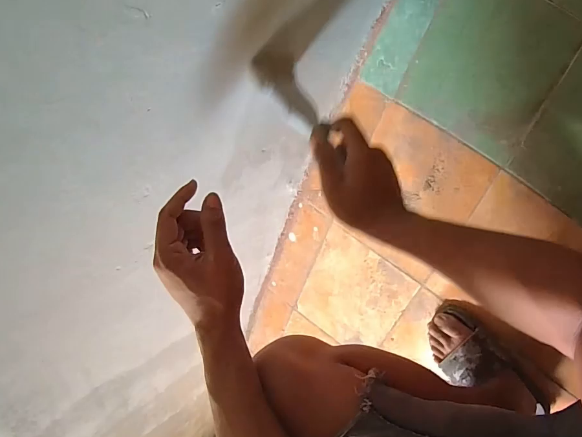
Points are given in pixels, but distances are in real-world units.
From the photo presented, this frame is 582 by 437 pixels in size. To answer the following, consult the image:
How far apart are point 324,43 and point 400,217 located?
10.03 inches

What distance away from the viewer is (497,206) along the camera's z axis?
532 mm

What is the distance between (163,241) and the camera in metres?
0.371

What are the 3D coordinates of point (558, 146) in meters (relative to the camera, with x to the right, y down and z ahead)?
(0.353, -0.104, 0.443)

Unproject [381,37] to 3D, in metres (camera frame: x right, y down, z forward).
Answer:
(0.125, -0.278, 0.554)

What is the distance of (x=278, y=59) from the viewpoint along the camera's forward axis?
0.438m

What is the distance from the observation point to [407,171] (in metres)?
0.608

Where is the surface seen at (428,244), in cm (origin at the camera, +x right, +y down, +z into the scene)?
(13.2, 2.5, 36.9)

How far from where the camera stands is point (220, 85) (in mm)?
406

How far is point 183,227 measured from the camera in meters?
0.403

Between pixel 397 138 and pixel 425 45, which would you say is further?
pixel 397 138

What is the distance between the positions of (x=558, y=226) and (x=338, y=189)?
0.337m

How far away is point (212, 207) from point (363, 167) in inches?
6.23

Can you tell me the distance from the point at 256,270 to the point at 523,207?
0.535 m

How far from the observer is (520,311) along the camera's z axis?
0.297 meters

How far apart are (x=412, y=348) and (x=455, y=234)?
17.51 inches

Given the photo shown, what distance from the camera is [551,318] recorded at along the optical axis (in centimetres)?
27.1

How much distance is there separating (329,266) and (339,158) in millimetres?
392

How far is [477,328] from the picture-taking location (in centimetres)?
58.1
